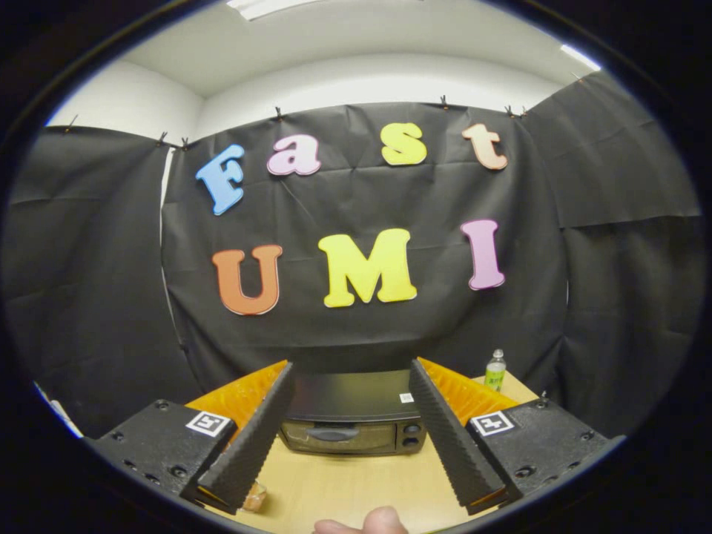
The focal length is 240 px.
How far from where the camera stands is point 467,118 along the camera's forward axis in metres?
0.90

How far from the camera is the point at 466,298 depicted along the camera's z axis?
858 mm

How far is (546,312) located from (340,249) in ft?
3.32

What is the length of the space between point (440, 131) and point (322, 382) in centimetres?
126.3

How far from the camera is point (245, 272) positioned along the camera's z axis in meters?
0.89

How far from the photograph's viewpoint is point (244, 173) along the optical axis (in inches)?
36.15

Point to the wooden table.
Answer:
(349,483)

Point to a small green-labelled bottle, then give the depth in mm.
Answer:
(495,371), 556 mm

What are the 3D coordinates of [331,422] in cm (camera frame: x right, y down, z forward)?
(-5.1, 37.2, 39.4)

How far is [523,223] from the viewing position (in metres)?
0.86

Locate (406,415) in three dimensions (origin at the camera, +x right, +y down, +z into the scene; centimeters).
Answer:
(10.6, 35.3, 39.3)

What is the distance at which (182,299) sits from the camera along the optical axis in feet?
2.69

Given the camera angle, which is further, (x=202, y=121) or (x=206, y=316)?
(x=202, y=121)

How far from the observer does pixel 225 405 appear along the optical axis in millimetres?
80

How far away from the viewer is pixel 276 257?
90.2 cm

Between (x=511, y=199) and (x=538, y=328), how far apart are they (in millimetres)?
700

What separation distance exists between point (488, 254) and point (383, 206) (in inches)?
19.00

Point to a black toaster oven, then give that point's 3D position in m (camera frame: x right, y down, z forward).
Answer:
(353,422), at (-0.005, 0.367, 0.391)
